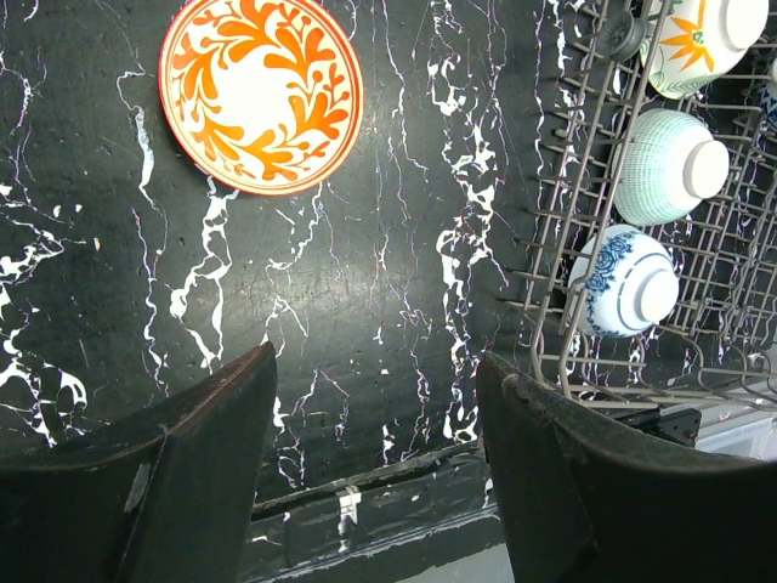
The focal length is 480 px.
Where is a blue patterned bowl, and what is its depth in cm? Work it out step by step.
Position in the image: (633, 286)
Edges: (613, 336), (651, 238)
Size in the image = √((651 - 613)² + (336 - 238)²) = 105 px
Real size ≈ 9.9 cm
Distance from the camera = focal length × real size / size in the image = 480 × 9.9 / 105 = 45.3 cm
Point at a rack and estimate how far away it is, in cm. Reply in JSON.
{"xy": [716, 334], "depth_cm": 59.0}
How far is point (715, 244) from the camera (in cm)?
55.2
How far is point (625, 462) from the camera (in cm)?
6.1
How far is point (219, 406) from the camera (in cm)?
9.6
